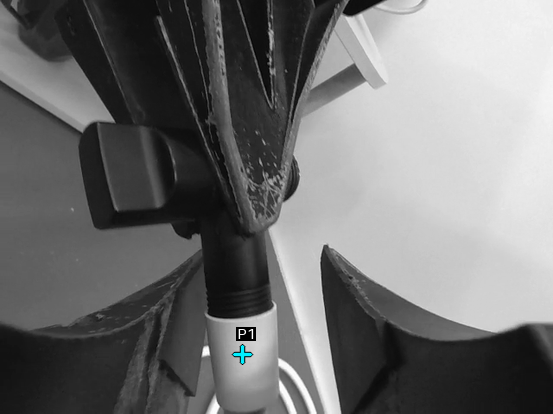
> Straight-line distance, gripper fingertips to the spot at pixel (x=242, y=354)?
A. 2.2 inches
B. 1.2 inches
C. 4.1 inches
A
